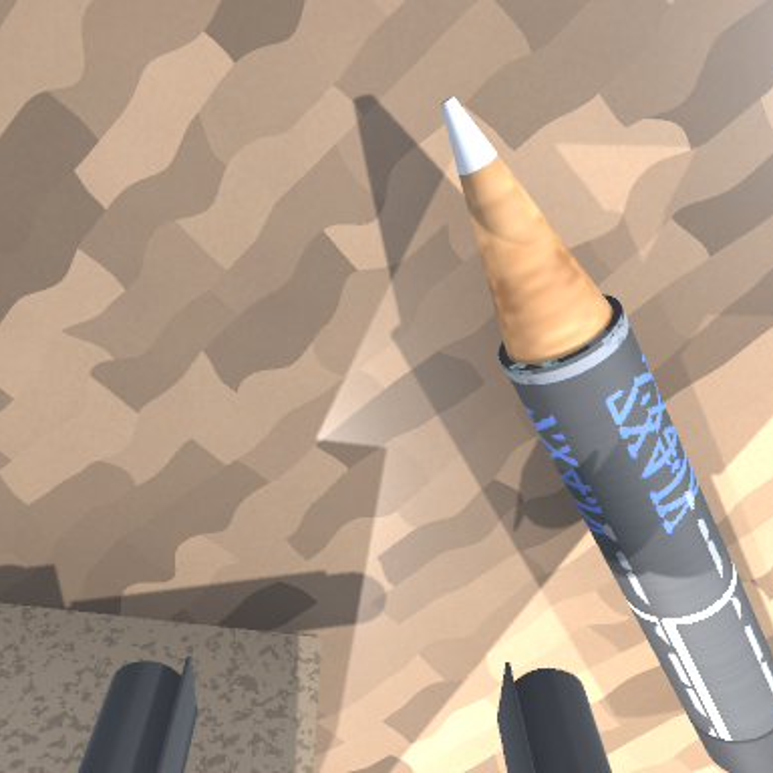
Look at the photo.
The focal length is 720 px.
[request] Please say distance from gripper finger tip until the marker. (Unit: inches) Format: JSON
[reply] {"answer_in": 2.1}
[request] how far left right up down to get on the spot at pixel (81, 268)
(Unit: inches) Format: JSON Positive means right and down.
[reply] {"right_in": -1.6, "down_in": -2.3}
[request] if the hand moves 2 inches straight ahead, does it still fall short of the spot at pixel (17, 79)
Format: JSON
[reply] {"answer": false}
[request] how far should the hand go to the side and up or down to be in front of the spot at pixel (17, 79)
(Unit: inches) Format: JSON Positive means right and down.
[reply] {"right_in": -1.8, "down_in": -3.4}
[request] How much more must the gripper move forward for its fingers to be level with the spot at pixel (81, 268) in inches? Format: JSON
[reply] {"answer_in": 1.1}
